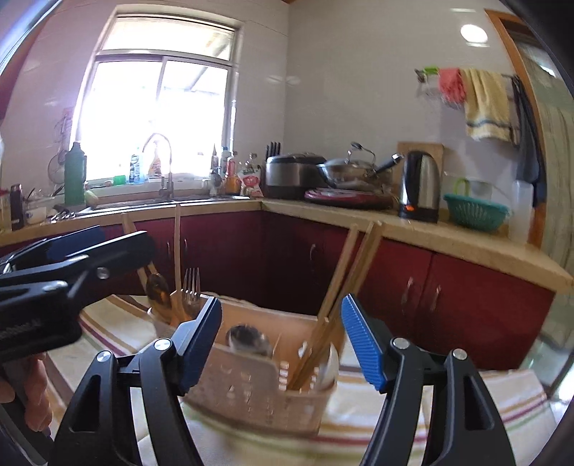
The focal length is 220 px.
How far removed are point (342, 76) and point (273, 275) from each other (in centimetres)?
131.3

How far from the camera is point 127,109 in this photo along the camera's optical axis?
953mm

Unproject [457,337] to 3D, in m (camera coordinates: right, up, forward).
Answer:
(0.449, -0.233, 0.382)

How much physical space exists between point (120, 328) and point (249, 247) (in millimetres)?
681

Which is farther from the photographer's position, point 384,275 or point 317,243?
point 317,243

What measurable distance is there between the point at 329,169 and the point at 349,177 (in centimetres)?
9.6

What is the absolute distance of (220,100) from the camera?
1345 millimetres

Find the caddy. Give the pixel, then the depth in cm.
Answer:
(258, 387), 15.7 cm

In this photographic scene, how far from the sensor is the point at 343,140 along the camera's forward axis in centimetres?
120.1

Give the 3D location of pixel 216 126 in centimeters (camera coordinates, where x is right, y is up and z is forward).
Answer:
(-46.5, 86.1, 137.9)

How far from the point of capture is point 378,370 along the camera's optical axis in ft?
0.22

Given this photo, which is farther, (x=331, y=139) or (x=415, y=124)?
(x=331, y=139)

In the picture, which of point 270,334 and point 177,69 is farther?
point 177,69

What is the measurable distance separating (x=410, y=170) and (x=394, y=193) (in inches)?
16.73

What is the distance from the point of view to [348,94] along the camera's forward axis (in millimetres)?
1085

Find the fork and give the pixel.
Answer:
(190,287)

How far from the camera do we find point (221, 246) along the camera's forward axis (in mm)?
875

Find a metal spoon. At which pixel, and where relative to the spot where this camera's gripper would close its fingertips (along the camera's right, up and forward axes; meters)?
(248,339), offset (-0.026, -0.035, 0.026)

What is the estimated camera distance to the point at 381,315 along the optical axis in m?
0.55

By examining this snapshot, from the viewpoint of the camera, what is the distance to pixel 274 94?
1.46 meters
